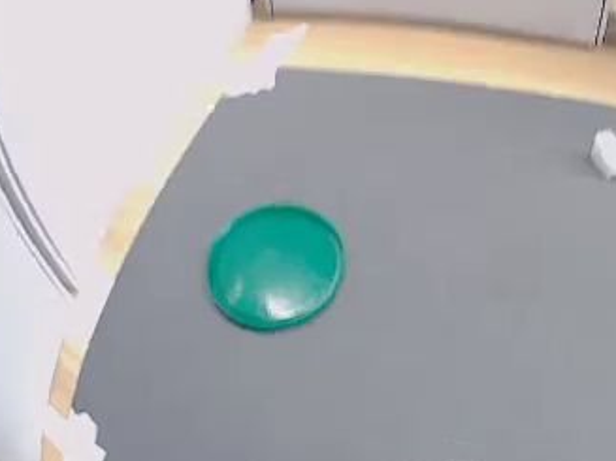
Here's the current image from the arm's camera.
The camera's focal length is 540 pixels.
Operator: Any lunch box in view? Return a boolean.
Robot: false
